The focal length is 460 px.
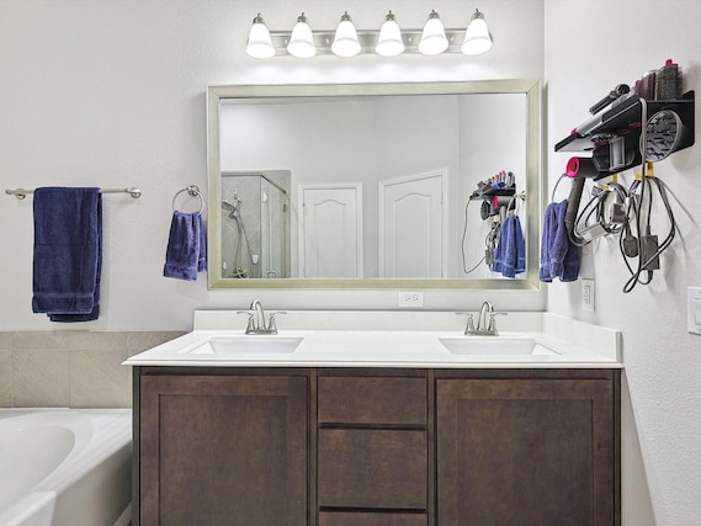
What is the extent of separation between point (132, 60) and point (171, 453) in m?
1.72

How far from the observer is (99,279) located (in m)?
2.07

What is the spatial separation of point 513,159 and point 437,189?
0.36 meters

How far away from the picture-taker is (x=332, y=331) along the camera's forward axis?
80.3 inches

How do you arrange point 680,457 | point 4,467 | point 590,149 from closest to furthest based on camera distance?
point 680,457
point 590,149
point 4,467

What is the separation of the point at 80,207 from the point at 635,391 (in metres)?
2.24

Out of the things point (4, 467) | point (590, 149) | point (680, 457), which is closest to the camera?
point (680, 457)

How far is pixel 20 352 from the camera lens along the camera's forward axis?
2.12m

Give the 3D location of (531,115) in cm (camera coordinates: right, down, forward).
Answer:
(80, -66, 202)

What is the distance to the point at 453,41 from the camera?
6.63ft

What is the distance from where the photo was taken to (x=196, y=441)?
4.92 feet

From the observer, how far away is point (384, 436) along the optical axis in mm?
1466

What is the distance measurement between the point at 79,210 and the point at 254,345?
99cm

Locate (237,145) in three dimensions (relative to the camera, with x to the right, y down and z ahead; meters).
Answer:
(-0.52, -0.54, 2.09)

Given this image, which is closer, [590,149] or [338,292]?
[590,149]

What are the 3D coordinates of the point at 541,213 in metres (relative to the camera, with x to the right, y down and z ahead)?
(0.85, -0.22, 2.02)

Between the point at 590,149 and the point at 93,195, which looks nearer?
the point at 590,149

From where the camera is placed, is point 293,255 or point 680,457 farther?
point 293,255

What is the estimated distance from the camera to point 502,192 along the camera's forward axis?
2.03 m

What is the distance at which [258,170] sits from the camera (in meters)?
2.09

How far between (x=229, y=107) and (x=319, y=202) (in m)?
0.60

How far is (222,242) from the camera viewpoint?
211cm

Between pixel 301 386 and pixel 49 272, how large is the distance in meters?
1.31
